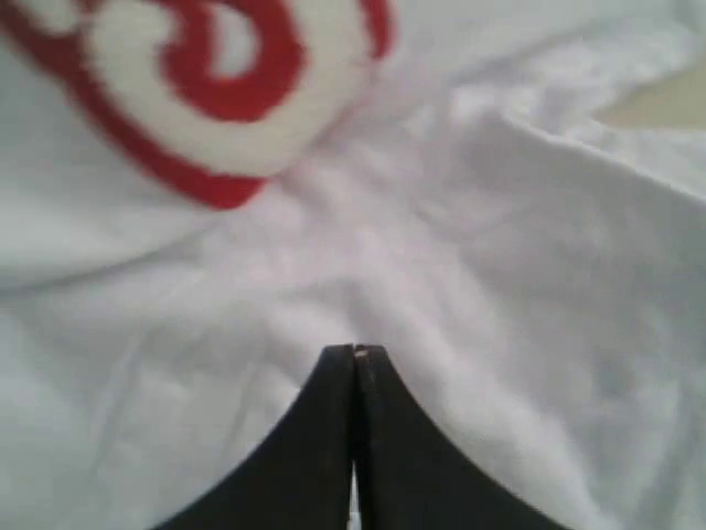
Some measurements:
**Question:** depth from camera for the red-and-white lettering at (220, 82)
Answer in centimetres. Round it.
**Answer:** Approx. 18 centimeters.

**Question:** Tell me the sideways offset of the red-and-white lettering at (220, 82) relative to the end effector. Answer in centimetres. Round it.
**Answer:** 4 centimeters left.

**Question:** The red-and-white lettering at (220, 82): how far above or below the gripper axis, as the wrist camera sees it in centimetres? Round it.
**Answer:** 6 centimeters up.

